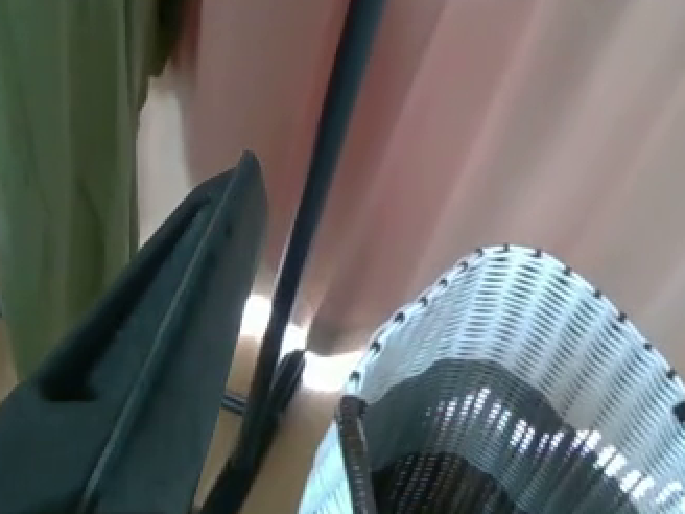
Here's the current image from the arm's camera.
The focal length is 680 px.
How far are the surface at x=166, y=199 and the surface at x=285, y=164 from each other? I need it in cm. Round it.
About 20 centimeters.
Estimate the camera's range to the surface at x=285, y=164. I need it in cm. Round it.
About 79 centimeters.
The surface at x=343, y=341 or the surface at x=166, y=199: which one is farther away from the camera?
The surface at x=343, y=341.
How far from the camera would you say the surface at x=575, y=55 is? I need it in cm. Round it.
About 60 centimeters.
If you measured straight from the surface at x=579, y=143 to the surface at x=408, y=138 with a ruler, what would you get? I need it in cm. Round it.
About 19 centimeters.
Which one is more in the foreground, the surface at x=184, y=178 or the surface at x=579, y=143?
The surface at x=579, y=143.
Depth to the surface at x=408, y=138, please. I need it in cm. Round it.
About 74 centimeters.
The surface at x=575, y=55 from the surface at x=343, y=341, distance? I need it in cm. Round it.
About 60 centimeters.
